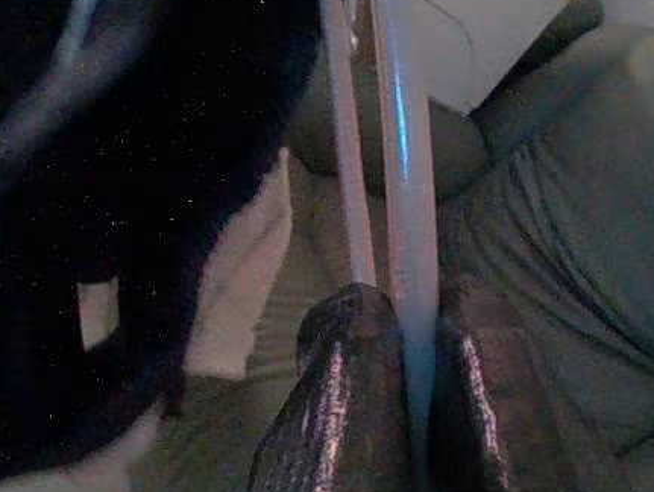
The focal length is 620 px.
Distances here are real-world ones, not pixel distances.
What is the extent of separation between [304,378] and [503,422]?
24mm

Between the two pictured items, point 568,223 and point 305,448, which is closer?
point 305,448

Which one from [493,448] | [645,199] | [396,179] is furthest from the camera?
[645,199]

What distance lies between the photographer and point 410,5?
86 mm

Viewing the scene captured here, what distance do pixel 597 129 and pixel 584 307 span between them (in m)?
0.27

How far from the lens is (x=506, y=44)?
971 mm

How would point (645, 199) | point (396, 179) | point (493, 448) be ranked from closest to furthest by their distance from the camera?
point (493, 448) < point (396, 179) < point (645, 199)

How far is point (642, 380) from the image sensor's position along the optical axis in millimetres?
766

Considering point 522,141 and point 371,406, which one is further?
point 522,141

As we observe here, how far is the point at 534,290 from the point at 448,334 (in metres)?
0.82

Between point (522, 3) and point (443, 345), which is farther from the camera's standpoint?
point (522, 3)

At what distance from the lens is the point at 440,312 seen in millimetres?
82

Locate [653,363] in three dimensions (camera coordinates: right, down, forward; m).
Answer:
(0.425, 0.153, 0.769)

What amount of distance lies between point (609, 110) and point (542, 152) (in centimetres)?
11.3

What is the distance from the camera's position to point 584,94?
0.94m

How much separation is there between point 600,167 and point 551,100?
0.564 ft

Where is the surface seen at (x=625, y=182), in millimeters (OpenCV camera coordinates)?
(418, -88, 835)

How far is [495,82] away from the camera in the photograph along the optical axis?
3.351 feet

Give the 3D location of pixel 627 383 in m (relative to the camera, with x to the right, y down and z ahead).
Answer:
(0.390, 0.178, 0.768)

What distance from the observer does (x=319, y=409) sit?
0.216 ft

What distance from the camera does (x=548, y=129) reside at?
96.3cm

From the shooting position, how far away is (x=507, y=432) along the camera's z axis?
6.1cm
